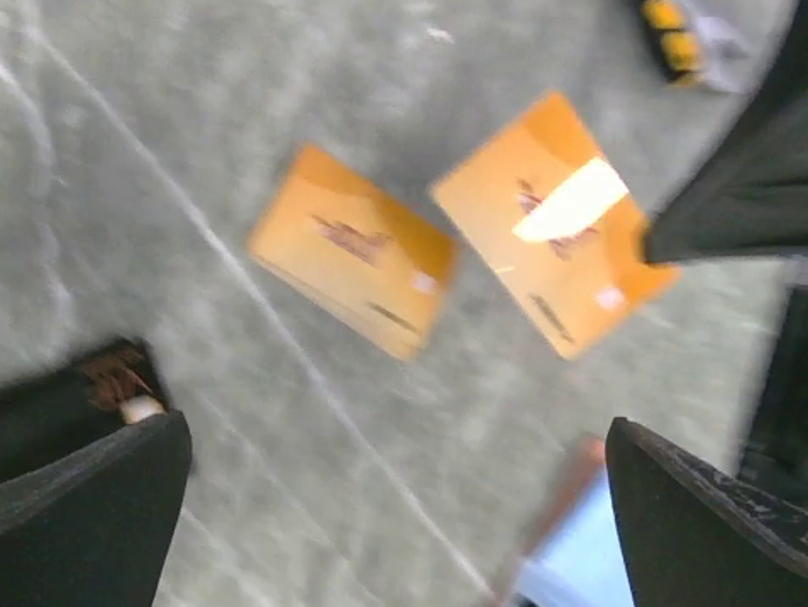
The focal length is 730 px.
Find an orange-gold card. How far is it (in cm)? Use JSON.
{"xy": [359, 253], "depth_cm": 31.4}
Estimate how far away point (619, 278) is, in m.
0.26
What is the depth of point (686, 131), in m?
0.44
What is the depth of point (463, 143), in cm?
35.5
